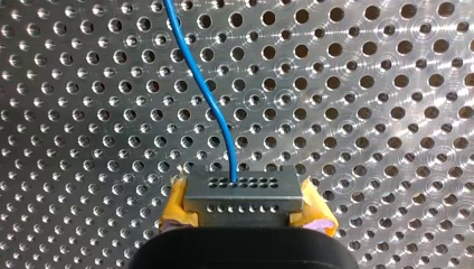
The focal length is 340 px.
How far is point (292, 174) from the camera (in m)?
0.14
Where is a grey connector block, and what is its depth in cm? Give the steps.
Position in the image: (254, 202)
Edges: (186, 196), (301, 196)
Apparent size = 301 - 186 = 115 px
Physical size ≈ 4.3 cm
Distance from the camera = focal length × physical size / apparent size = 340 × 4.3 / 115 = 12.7 cm
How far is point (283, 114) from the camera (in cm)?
22.6
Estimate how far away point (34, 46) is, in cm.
23.5
